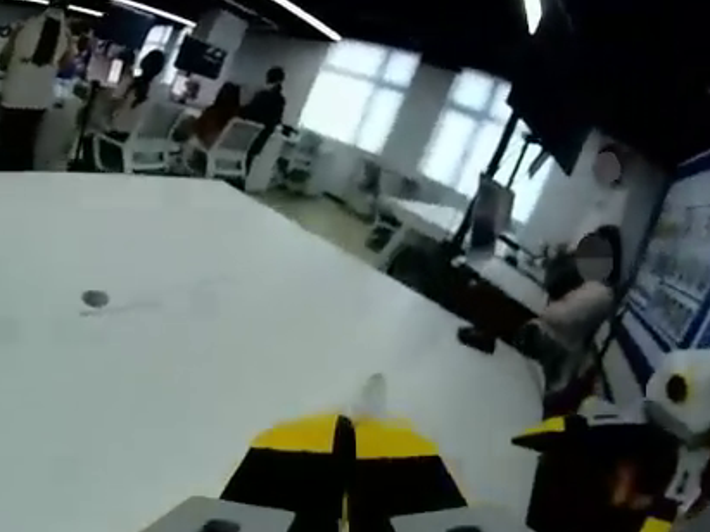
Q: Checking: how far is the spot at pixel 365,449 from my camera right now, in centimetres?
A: 8.4 centimetres.
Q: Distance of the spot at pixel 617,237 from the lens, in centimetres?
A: 149.3 centimetres.
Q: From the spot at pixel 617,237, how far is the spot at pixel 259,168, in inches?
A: 146.0 inches.
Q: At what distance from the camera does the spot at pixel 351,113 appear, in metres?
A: 4.730 metres.
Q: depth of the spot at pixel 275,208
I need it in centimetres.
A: 378.1 centimetres.
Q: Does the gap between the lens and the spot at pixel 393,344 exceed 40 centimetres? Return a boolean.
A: True
